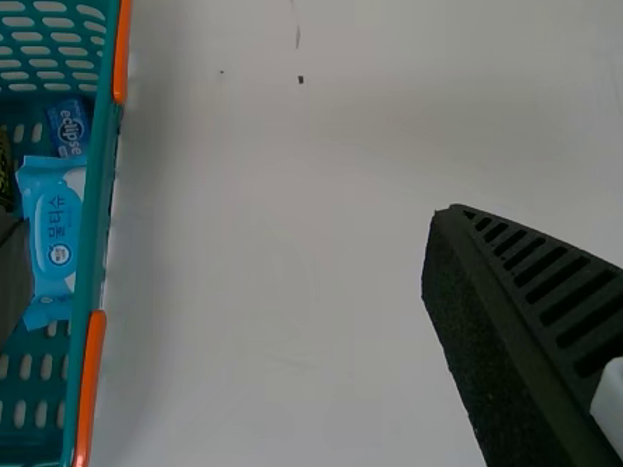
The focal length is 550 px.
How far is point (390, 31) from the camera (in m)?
0.410
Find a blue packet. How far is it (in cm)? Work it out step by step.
Location: (51, 183)
Opposite edges: (50, 157), (50, 321)
Size in pixels = 321 − 157 = 164 px
Real size ≈ 14.1 cm
Depth = focal length × real size / size in pixels = 550 × 14.1 / 164 = 47.3 cm
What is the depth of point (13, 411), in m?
0.453
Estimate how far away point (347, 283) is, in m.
0.350
